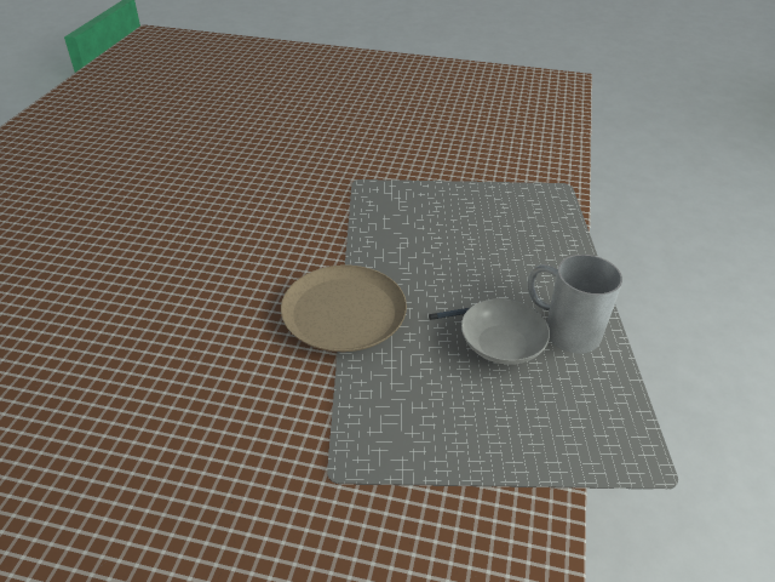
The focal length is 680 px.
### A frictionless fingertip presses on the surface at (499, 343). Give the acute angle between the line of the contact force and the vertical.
0°

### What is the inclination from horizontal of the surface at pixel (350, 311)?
0°

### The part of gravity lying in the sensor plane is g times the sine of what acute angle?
49°

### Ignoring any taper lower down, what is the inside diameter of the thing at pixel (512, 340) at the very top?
11.7 cm

